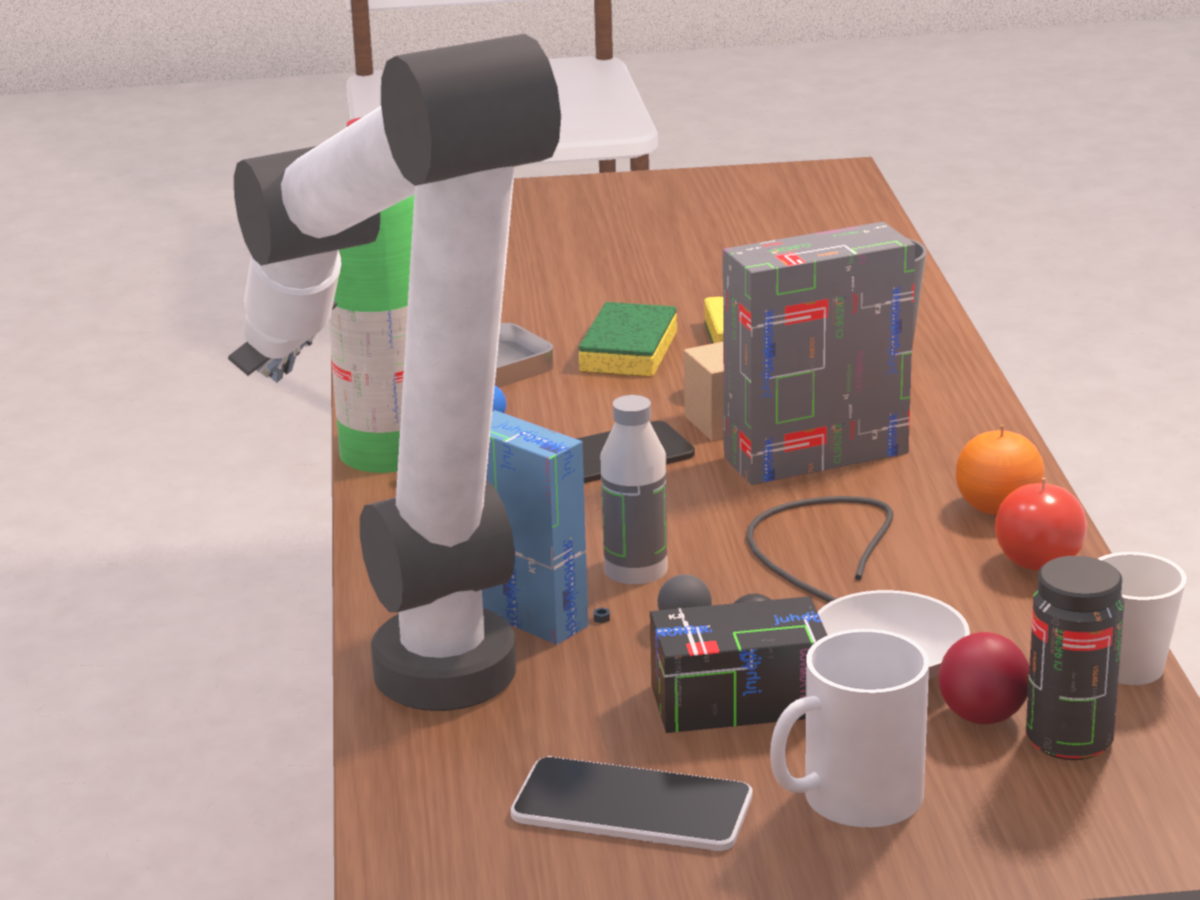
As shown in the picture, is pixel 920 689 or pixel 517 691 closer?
pixel 920 689

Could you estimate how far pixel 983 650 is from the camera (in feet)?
5.738

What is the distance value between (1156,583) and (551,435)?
469mm

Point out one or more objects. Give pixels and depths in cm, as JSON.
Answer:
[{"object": "mug", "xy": [860, 728], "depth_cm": 163.4}, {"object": "jar", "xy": [1074, 657], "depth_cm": 169.1}]

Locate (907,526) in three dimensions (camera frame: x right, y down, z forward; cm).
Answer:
(25.9, 6.4, 205.6)

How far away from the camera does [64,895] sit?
269.7cm

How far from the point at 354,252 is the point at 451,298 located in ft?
1.564

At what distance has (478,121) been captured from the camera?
152.4 centimetres

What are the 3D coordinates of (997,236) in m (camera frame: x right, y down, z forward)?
(0.714, -0.384, 4.392)

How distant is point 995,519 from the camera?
198.1cm

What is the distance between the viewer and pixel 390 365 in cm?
212.9

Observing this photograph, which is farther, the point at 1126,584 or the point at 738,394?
the point at 738,394

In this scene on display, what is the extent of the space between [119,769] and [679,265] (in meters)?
0.934

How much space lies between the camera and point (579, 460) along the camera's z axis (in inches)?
72.98

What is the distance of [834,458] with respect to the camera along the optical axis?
215.2 centimetres

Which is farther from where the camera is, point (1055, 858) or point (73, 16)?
point (73, 16)

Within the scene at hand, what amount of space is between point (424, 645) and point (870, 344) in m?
0.528

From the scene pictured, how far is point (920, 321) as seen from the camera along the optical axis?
8.016 ft
